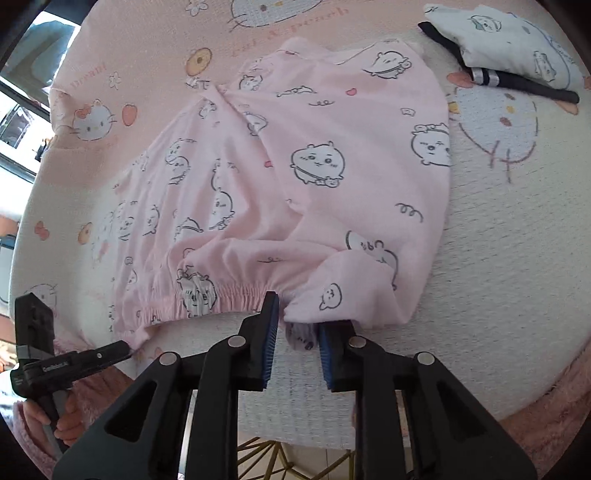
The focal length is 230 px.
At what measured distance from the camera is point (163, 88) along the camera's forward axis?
385mm

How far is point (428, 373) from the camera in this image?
64mm

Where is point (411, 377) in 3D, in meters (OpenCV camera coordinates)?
(0.044, 0.050, 0.067)

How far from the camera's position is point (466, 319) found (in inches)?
4.88

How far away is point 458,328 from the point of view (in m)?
0.125

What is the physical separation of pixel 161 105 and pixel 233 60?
0.213 metres

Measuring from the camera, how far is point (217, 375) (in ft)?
0.215

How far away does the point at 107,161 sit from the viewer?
486 mm

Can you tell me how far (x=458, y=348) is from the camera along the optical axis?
12.0cm

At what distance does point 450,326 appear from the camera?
12.8 centimetres

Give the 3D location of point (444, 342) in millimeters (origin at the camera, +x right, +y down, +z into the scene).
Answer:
(109, 70, 127)

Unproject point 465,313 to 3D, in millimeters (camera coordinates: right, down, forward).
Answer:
(125, 50, 126)

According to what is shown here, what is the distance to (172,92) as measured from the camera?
389 mm
